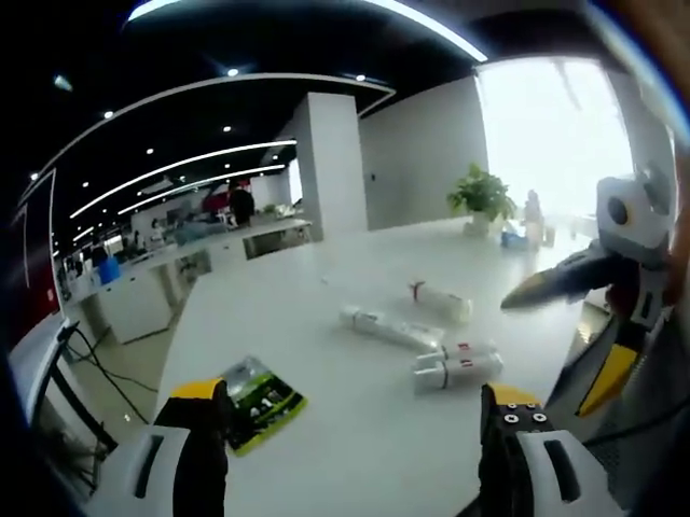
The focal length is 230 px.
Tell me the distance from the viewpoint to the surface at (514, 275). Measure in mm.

Its depth is about 541 millimeters.

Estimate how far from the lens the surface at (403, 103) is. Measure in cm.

Maybe 244.4 centimeters.

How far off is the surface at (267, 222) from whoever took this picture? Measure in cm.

The surface at (267, 222) sits about 308.9 centimeters away.

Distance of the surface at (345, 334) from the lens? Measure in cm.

39.3 centimeters.

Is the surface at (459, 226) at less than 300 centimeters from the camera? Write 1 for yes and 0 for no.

1

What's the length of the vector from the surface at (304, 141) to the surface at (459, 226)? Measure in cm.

I get 226.2 centimeters.

